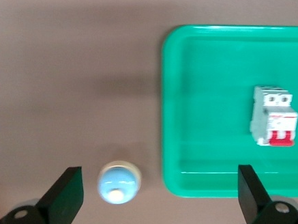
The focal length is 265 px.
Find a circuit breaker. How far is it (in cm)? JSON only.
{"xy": [273, 115], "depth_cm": 33.3}
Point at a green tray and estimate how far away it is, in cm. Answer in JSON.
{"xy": [176, 114], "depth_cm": 38.4}
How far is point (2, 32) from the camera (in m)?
0.357
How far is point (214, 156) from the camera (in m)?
0.420
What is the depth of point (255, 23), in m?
0.364
